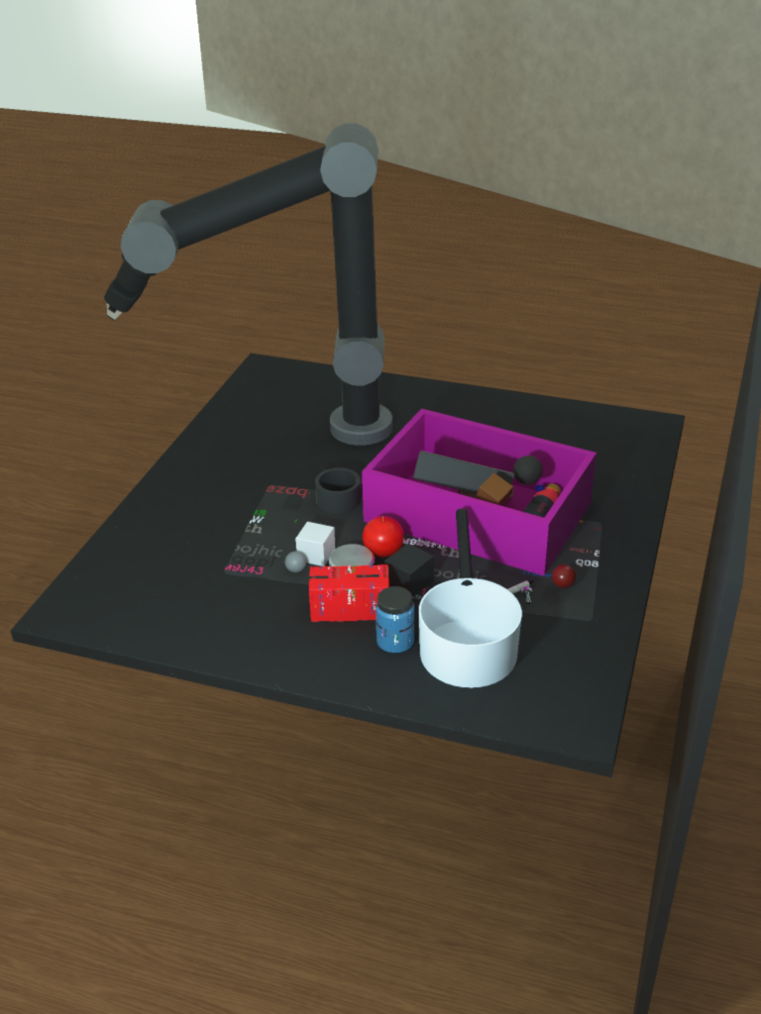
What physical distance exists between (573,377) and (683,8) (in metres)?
1.74

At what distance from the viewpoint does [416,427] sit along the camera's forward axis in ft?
7.64

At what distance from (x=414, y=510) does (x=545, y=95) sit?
3795 mm

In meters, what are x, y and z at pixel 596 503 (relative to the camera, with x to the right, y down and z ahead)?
(0.434, -0.007, 2.283)

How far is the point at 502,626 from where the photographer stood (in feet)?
6.46

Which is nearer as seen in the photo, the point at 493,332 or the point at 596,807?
the point at 596,807

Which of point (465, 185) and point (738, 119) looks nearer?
point (738, 119)

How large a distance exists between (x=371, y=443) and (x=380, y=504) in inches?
11.78

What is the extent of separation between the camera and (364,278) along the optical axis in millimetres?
2275

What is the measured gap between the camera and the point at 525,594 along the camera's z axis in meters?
2.04

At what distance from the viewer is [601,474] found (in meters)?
2.37

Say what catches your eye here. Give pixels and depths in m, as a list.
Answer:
- jar (394, 619): 1.888 m
- ball (564, 576): 2.043 m

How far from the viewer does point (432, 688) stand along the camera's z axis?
6.133 ft

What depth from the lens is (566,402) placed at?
260.6cm

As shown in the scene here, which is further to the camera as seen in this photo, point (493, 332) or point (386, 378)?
point (493, 332)

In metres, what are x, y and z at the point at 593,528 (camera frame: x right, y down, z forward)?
(0.415, 0.042, 2.216)

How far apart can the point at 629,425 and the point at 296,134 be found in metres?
4.64

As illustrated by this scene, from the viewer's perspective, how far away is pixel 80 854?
8.326ft
